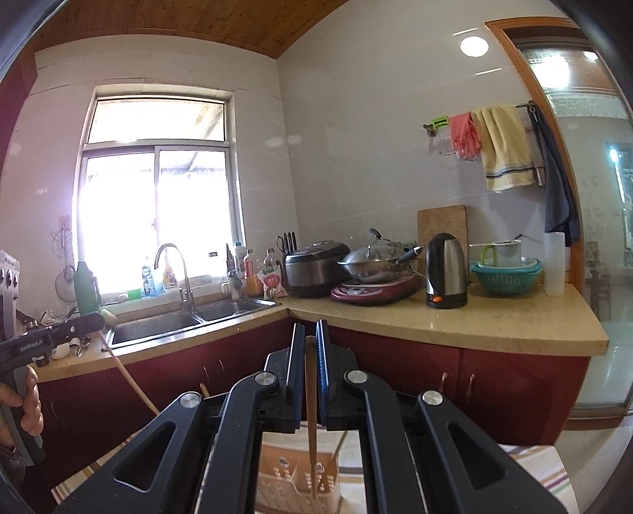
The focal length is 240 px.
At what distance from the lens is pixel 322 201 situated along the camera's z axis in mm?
1573

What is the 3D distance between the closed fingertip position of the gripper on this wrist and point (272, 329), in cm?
87.3

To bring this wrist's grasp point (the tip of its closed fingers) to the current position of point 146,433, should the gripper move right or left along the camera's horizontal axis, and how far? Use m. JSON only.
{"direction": "left", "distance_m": 0.049}

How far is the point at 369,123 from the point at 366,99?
0.172m

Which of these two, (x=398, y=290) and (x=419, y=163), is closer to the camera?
(x=398, y=290)

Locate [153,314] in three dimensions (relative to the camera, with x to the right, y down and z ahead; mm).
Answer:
(-850, 238, 1115)

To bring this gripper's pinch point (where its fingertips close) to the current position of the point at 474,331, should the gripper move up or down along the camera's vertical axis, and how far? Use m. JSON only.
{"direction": "down", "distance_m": 0.108}

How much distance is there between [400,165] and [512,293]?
0.818m

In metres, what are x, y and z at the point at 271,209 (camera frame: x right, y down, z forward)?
(-0.259, -0.436, 1.661)

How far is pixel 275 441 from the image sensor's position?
0.472m

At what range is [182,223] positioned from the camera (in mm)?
1353

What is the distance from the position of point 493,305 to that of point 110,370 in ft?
4.031

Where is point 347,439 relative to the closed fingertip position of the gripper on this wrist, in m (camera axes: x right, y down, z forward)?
(0.090, 0.354, 0.327)

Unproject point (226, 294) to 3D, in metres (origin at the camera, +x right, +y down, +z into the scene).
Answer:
(-0.473, 0.137, 1.345)

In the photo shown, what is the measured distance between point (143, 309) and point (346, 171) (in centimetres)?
142.0

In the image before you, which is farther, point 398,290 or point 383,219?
point 383,219

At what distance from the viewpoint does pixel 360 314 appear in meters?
0.776

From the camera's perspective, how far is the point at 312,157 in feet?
5.129

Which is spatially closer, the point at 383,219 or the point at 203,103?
the point at 383,219

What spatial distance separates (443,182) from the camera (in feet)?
3.086

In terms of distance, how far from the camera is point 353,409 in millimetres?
69

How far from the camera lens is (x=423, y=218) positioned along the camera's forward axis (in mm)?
1039

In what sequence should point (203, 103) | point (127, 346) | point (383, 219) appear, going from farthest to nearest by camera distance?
point (203, 103)
point (383, 219)
point (127, 346)

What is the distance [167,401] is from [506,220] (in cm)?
148.5

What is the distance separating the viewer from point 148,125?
115.3 cm

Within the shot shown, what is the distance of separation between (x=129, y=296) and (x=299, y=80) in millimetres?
1952

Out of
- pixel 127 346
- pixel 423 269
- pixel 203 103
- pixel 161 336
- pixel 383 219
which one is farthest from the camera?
pixel 203 103
